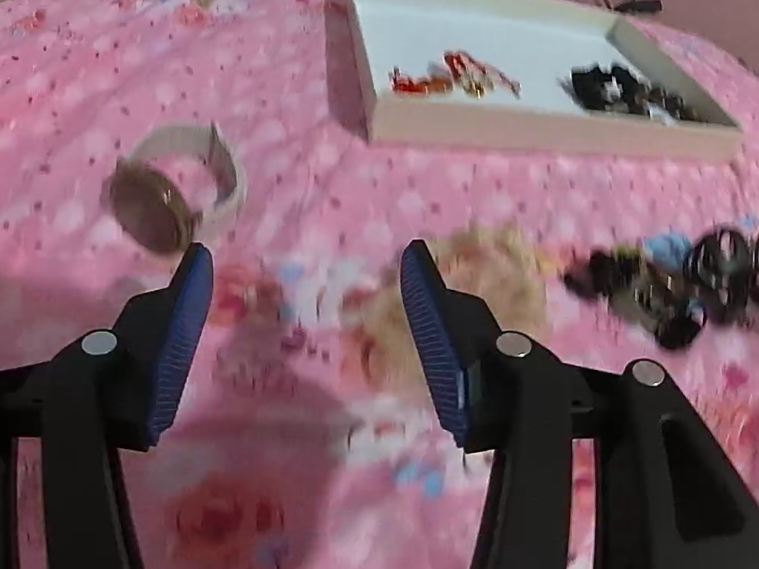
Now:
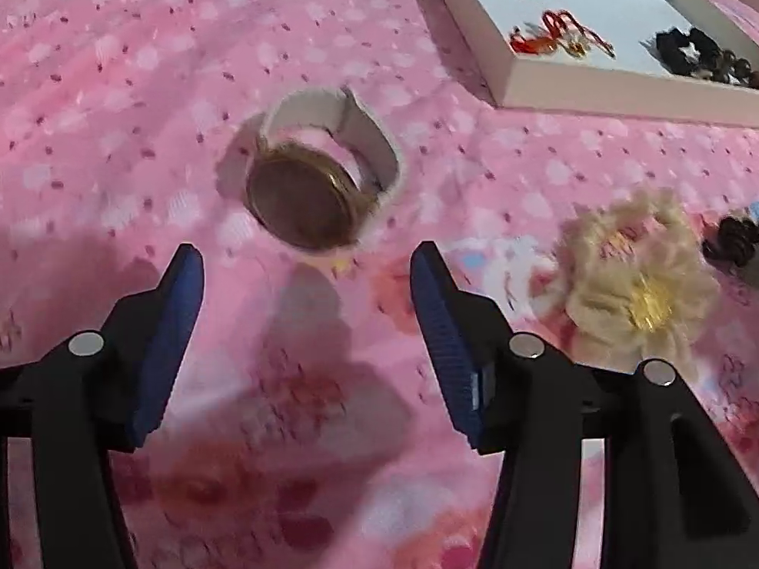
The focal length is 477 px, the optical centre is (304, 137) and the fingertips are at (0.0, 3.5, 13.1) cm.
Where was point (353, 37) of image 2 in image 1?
[252, 79]
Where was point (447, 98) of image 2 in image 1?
[318, 134]
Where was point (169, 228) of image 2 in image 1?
[54, 228]
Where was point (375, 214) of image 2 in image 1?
[202, 228]
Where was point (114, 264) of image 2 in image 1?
[11, 252]
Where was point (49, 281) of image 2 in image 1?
out of view
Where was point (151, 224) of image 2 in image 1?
[40, 224]
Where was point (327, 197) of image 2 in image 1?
[165, 211]
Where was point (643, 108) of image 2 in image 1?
[536, 143]
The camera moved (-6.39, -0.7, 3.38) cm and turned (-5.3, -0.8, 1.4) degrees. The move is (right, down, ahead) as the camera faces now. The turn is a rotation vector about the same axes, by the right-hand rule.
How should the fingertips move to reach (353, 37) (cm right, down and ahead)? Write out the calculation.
Match in image 1: (252, 79)
Lens distortion: small
Without the rotation = (252, 79) rotated by (5.3, 0.8, -1.4) degrees = (256, 35)
Disparity in x = 256 - 353 = -97 px
Pixels from centre = 256 - 304 = -48 px
Depth = (focal length * move right - pixels from centre * move ahead) / disparity = (477 * (-6.39) - (-48) * 3.38) / (-97) = (-3048.03 - (-162.24)) / (-97) = -2885.79 / (-97) = 29.8 cm
Right of the camera ~ 3.1 cm
Down from the camera ~ -6.4 cm
From the fingertips = (right, down, depth) - fingertips = (3.1, -6.4, 29.8) - (0.0, 3.5, 13.1) = (3.1, -9.9, 16.7) cm
Between the fingers? no
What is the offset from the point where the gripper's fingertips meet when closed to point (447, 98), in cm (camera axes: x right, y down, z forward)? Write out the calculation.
Match in image 1: (318, 134)
Lens distortion: small
Without the rotation = (318, 134) rotated by (5.3, 0.8, -1.4) degrees = (324, 89)
Disparity in x = 324 - 447 = -123 px
Pixels from centre = 324 - 304 = 20 px
Depth = (focal length * move right - pixels from centre * move ahead) / disparity = (477 * (-6.39) - 20 * 3.38) / (-123) = (-3048.03 - 67.6) / (-123) = -3115.63 / (-123) = 25.3 cm
Right of the camera ~ 7.9 cm
Down from the camera ~ -2.1 cm
From the fingertips = (right, down, depth) - fingertips = (7.9, -2.1, 25.3) - (0.0, 3.5, 13.1) = (7.9, -5.6, 12.2) cm
Between the fingers? no
